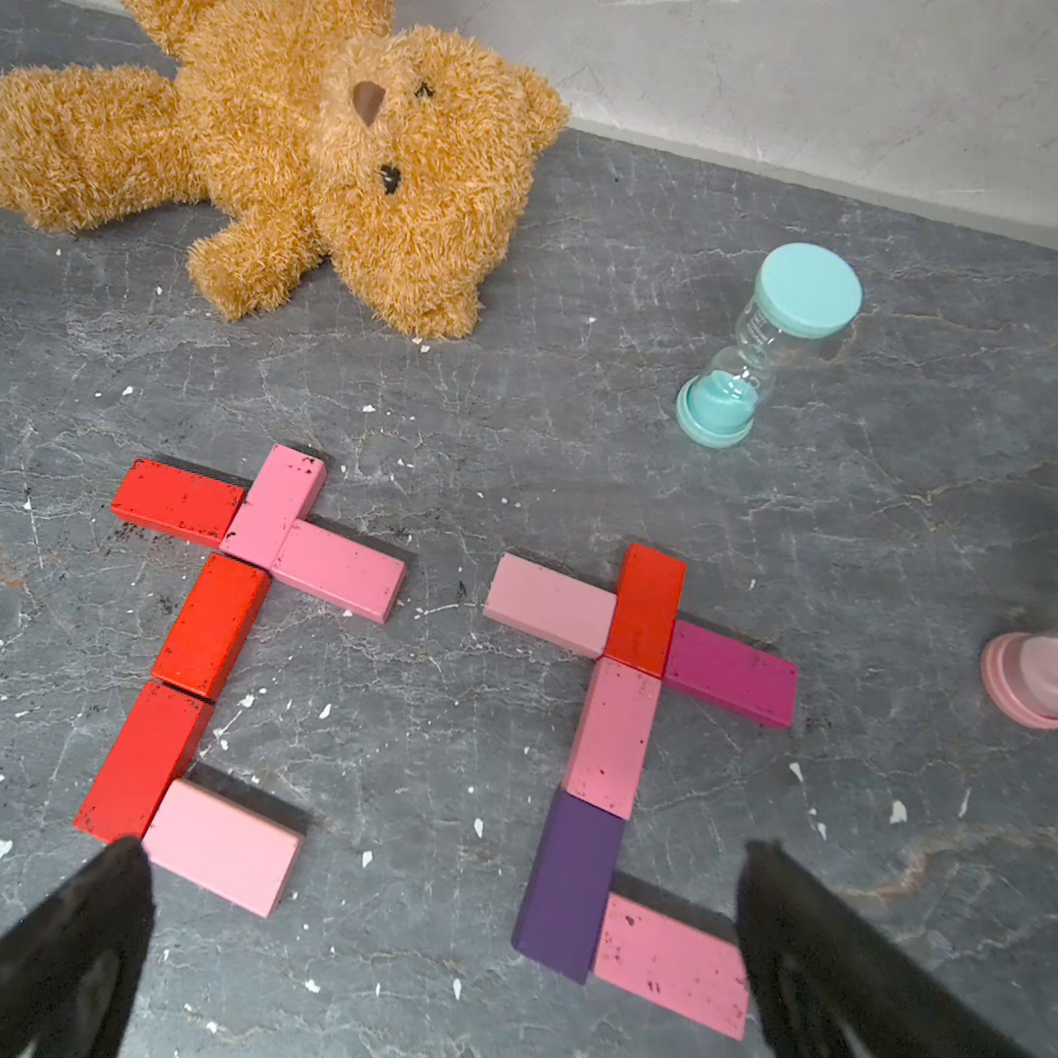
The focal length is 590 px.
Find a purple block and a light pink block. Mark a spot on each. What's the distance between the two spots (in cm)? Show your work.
Purple block: at (557, 931), depth ≈ 23.8 cm
Light pink block: at (211, 839), depth ≈ 24.6 cm
Offset across the image ≈ 14.6 cm
Depth offset = 24.6 - 23.8 = 0.8 cm
Total distance = √(offset across the image² + depth offset²) = √(14.6² + 0.8²) = 14.6 cm
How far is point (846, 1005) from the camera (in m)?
0.070
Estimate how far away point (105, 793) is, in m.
0.250
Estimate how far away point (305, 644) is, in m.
0.291
